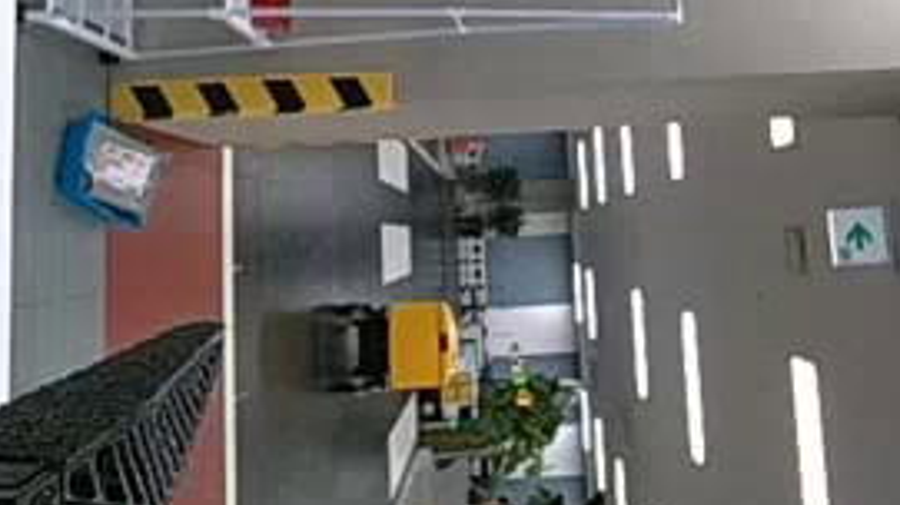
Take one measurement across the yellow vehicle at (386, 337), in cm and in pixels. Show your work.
Actual size: about 50.9 cm
Opposite edges: (386, 307), (386, 387)
Apparent size = 387 - 307 = 80 px
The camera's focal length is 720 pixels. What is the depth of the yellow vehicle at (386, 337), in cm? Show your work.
Distance from the camera = focal length * actual size / apparent size = 720 * 50.9 / 80 = 458.1 cm
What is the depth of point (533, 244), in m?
13.87
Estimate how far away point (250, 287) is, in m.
3.18
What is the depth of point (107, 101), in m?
2.01
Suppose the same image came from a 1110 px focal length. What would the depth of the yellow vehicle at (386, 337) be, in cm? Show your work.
Distance from the camera = focal length * actual size / apparent size = 1110 * 50.9 / 80 = 706.2 cm
